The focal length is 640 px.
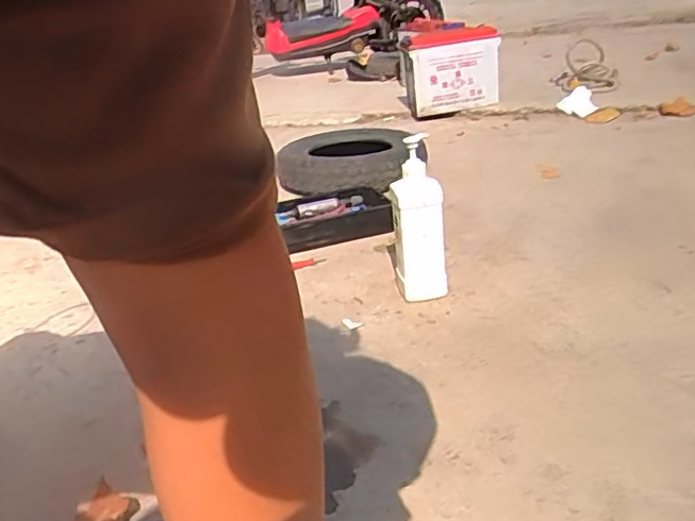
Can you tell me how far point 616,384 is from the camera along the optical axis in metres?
0.871

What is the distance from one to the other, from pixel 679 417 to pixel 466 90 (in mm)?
1747

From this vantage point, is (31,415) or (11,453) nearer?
(11,453)

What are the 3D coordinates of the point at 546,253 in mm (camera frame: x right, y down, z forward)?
(412, -14, 1316)

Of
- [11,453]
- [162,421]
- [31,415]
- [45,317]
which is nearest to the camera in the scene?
[162,421]

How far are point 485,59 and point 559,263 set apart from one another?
1.202 m

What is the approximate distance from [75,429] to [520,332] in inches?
27.42

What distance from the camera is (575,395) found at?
86.9 cm

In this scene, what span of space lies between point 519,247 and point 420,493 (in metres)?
0.728

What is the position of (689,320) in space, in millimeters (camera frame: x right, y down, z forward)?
(527, 93, 981)

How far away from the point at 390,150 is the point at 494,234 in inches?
17.75

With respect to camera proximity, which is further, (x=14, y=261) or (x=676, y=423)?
(x=14, y=261)

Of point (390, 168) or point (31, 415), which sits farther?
point (390, 168)

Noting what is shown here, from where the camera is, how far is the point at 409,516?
2.339 feet

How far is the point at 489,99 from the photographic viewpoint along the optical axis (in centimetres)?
228.6

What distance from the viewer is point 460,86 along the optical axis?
229.0 cm

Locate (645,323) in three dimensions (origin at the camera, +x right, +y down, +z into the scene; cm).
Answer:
(48.6, 10.3, 103.7)

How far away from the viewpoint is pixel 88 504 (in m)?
0.770

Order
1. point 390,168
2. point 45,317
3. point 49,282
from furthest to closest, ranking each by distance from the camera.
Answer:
point 390,168 → point 49,282 → point 45,317

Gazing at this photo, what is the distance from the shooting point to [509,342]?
1.005m

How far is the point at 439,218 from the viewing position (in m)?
1.078

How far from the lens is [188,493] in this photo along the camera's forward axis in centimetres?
27.6

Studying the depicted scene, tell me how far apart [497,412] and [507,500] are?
15.3cm
